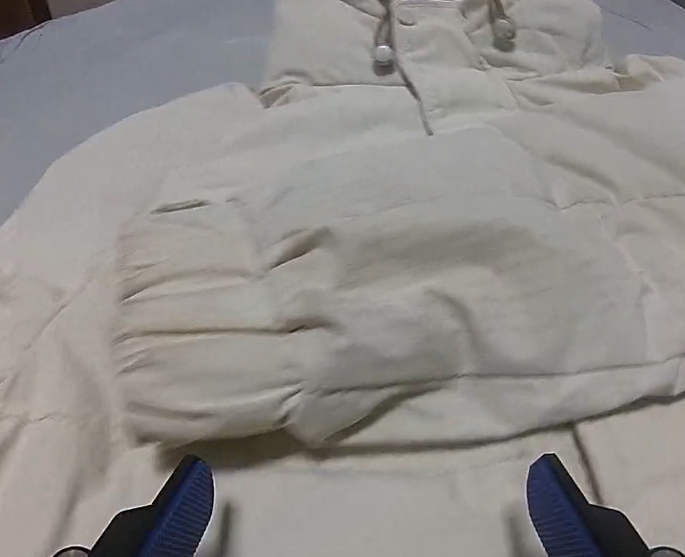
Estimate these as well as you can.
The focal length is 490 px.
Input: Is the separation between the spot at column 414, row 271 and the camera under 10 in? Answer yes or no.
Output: yes
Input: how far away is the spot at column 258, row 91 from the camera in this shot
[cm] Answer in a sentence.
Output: The z-distance from the camera to the spot at column 258, row 91 is 30.9 cm.
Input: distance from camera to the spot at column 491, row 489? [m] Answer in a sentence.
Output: The camera is separated from the spot at column 491, row 489 by 0.125 m.
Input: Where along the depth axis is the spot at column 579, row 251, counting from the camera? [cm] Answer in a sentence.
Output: The estimated depth of the spot at column 579, row 251 from the camera is 15.0 cm.
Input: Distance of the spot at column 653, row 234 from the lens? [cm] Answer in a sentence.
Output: Looking through the camera, the spot at column 653, row 234 is about 16.5 cm away.
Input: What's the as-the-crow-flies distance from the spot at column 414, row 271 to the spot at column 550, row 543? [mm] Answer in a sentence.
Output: As the crow flies, the spot at column 414, row 271 to the spot at column 550, row 543 is 83 mm.
